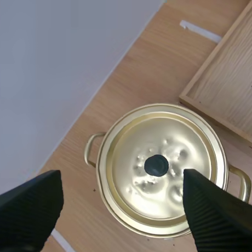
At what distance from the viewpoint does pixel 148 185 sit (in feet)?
0.906

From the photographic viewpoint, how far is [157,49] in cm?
40.0

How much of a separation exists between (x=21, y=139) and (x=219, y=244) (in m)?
0.343

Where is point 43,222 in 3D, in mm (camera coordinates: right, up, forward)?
(-36, -42, 96)

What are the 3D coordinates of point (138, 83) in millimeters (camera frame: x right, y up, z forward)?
(24, 81, 398)

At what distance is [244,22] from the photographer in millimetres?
342

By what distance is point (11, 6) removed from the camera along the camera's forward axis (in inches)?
8.94

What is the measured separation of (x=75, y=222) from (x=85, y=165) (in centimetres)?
10.0

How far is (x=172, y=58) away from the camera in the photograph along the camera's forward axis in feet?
1.261

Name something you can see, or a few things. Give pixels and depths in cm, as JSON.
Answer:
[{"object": "black knob", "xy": [157, 165], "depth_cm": 25.0}]

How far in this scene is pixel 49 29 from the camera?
0.901ft

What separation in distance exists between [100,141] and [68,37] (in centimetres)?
18.3

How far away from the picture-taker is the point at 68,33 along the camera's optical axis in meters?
0.297

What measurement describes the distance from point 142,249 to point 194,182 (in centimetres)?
29.5

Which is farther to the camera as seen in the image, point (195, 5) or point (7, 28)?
point (195, 5)

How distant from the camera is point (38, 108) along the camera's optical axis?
0.338 meters

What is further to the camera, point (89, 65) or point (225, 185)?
point (89, 65)

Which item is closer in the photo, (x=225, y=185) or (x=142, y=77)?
(x=225, y=185)
